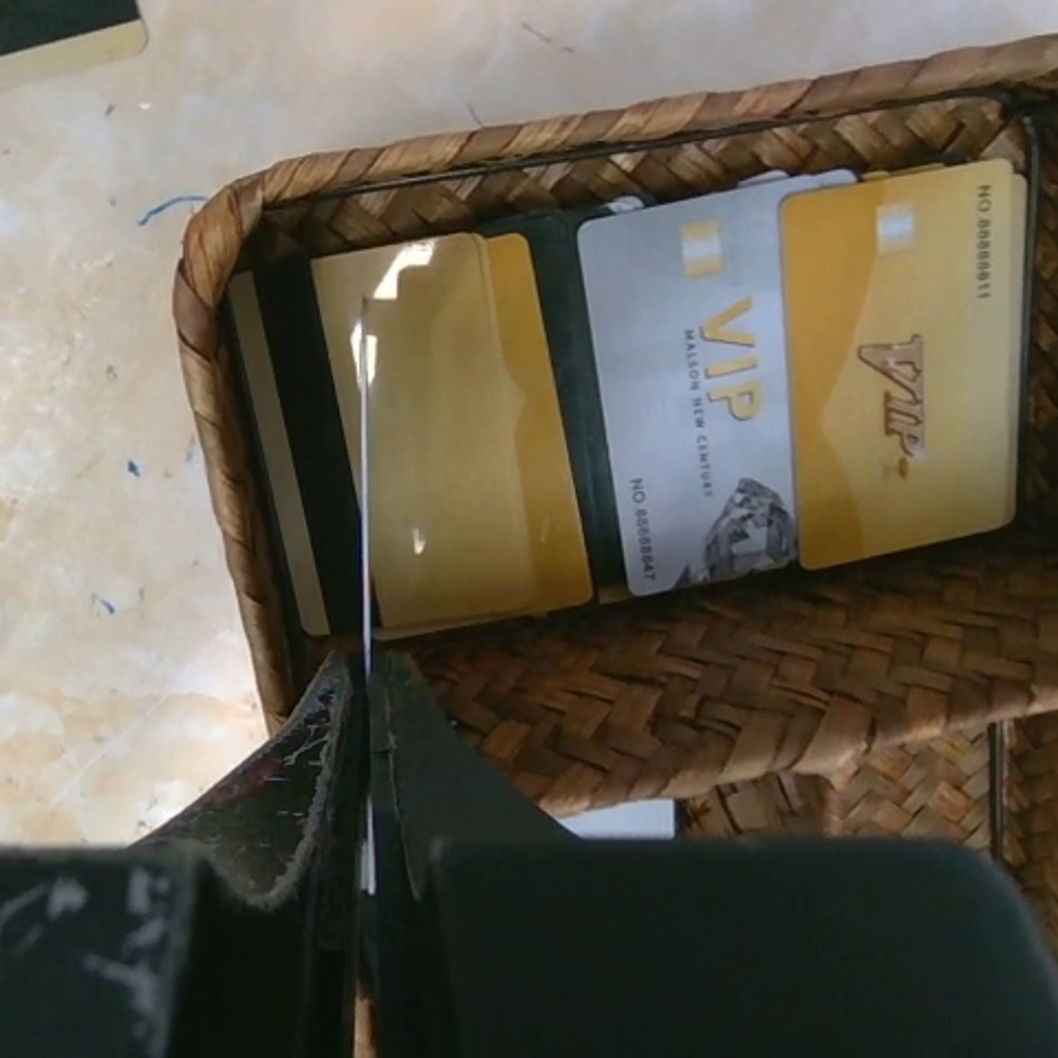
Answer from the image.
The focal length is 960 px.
Input: If the wrist camera rolled 180 degrees about its lens axis, on which side of the pale grey-white credit card at pixel (682,263) would the thin credit card at pixel (902,243) appear, right or left?
Output: left
Input: Would a person facing the camera see the thin credit card at pixel (902,243) to the right of the pale grey-white credit card at pixel (682,263)?
Output: no
Input: If the robot shifts sideways to the camera's right, does it go away from or toward the woven basket at pixel (1026,693)?
Output: toward
